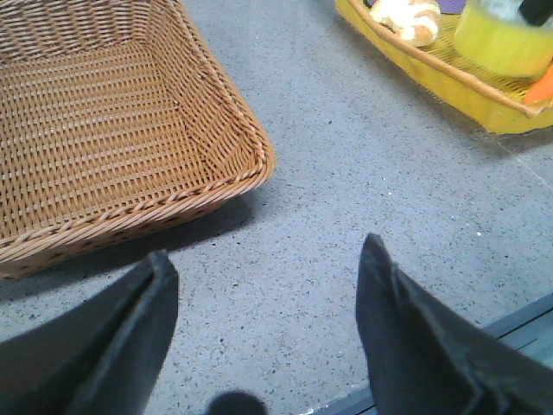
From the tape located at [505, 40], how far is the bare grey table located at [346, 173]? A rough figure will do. 22 cm
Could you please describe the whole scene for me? A woven brown basket rests on a speckled grey surface at the left. At the top right, a yellow container holds several colourful items, including a round yellow one and something orange. Dark, blurry gripper fingers reach in from the bottom of the view.
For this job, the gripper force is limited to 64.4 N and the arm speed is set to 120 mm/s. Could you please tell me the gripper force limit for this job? 64.4 N
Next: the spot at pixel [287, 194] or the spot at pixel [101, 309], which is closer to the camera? the spot at pixel [101, 309]
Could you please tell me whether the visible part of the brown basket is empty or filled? Empty
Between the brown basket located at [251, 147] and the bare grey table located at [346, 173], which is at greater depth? the bare grey table
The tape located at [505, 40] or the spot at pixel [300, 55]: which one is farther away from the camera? the spot at pixel [300, 55]
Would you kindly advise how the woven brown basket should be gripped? Gently, by its rim
